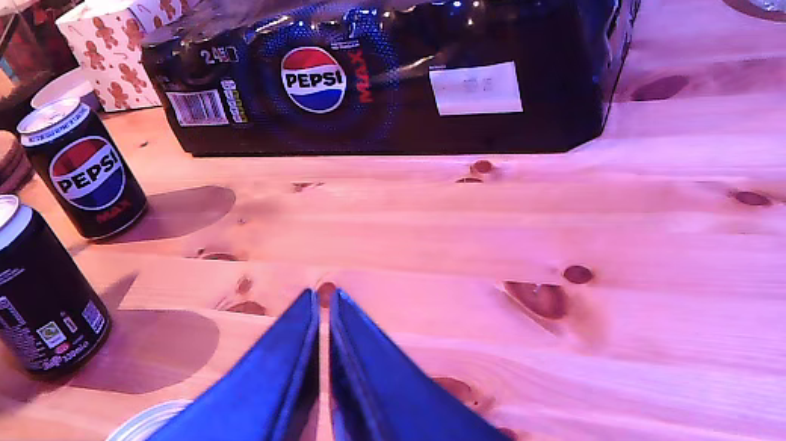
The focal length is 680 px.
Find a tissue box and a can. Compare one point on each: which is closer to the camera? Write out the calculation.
Tissue box: at (106, 38), depth ≈ 77.3 cm
Can: at (5, 260), depth ≈ 41.9 cm
Comparison: 41.9 < 77.3
Closer to the camera: can
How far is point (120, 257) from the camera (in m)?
0.565
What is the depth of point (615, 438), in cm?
30.1
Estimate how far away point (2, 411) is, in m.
0.457
